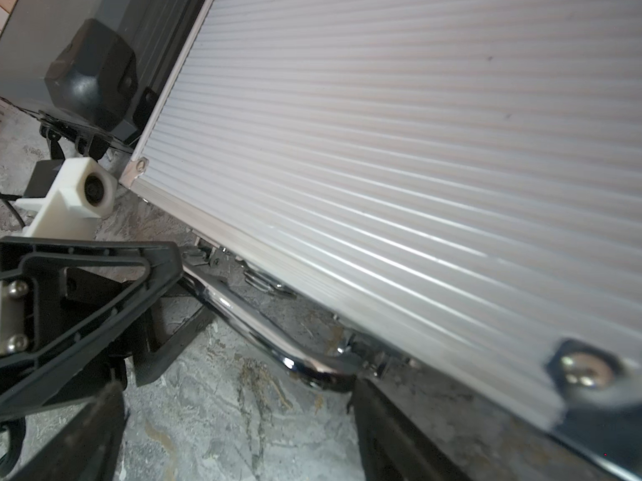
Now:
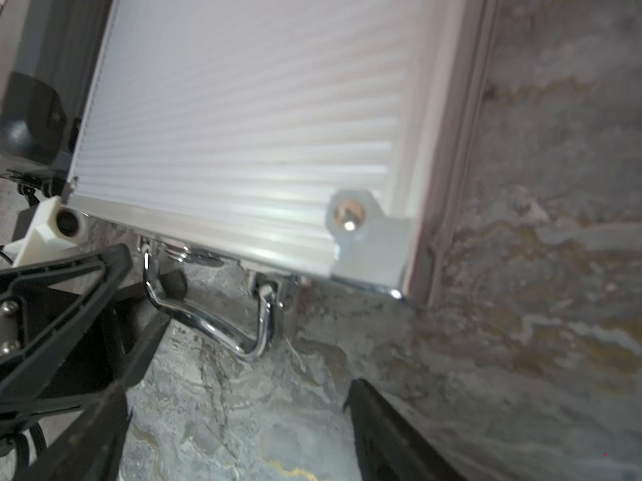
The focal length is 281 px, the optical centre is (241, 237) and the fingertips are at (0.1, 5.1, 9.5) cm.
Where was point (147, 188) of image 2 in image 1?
[242, 207]
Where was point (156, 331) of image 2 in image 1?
[190, 337]
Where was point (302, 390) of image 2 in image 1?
[359, 451]
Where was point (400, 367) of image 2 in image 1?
[482, 466]
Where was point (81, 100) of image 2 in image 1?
[157, 70]
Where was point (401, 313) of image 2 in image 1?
[494, 414]
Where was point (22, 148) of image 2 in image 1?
[84, 106]
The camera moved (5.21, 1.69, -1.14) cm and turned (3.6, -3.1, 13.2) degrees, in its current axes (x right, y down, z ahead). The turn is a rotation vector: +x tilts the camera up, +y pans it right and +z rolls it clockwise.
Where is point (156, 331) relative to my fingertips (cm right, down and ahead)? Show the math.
Same point in image 1: (190, 337)
Lens distortion: small
Without the rotation = (190, 337) rotated by (-3.6, 3.1, -13.2) degrees = (231, 364)
Disparity in x = 231 - 156 = 75 px
Pixels from centre = 231 - 241 = -10 px
Depth = (focal length * move right - pixels from centre * move ahead) / disparity = (281 * 5.21 - (-10) * (-1.14)) / 75 = (1464.01 - 11.4) / 75 = 1452.61 / 75 = 19.4 cm
Right of the camera: about -5.8 cm
Down from the camera: about 6.0 cm
Offset = (right, down, depth) - fingertips = (-5.8, 6.0, 19.4) - (0.1, 5.1, 9.5) = (-5.9, 0.9, 9.9) cm
Would the fingertips close on that exact spot? no
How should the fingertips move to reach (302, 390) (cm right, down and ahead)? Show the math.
Same point in image 1: (359, 451)
Lens distortion: small
Without the rotation = (359, 451) rotated by (-3.6, 3.1, -13.2) degrees = (436, 449)
Disparity in x = 436 - 302 = 134 px
Pixels from centre = 436 - 241 = 195 px
Depth = (focal length * move right - pixels from centre * move ahead) / disparity = (281 * 5.21 - 195 * (-1.14)) / 134 = (1464.01 - (-222.3)) / 134 = 1686.31 / 134 = 12.6 cm
Right of the camera: about 2.7 cm
Down from the camera: about 6.5 cm
Offset = (right, down, depth) - fingertips = (2.7, 6.5, 12.6) - (0.1, 5.1, 9.5) = (2.6, 1.4, 3.1) cm
Would the fingertips close on that exact spot? no
